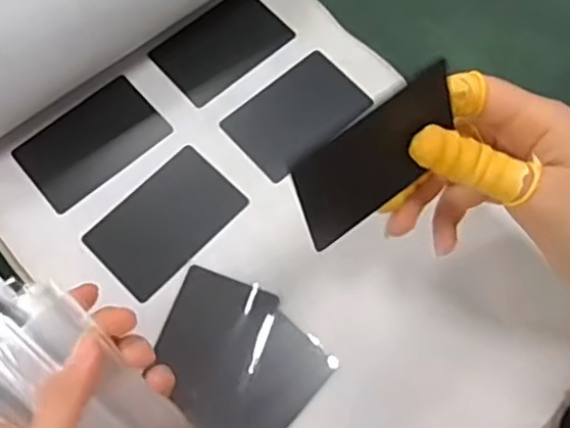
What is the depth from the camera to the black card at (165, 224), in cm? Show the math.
Edge pixels: (110, 273), (219, 172)
Real size across the view ~ 8.6 cm
Size in the image = sqrt((219 - 110)**2 + (273 - 172)**2) = 149 px
Focal length ~ 640 px
Distance from the camera = focal length * real size / size in the image = 640 * 8.6 / 149 = 36.9 cm
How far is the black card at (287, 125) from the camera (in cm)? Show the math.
Edge pixels: (246, 156), (345, 74)
Real size across the view ~ 8.0 cm
Size in the image = sqrt((345 - 246)**2 + (156 - 74)**2) = 129 px
Distance from the camera = focal length * real size / size in the image = 640 * 8.0 / 129 = 39.7 cm
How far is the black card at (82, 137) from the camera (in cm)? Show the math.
Edge pixels: (37, 189), (151, 105)
Real size across the view ~ 8.7 cm
Size in the image = sqrt((151 - 37)**2 + (189 - 105)**2) = 142 px
Distance from the camera = focal length * real size / size in the image = 640 * 8.7 / 142 = 39.2 cm
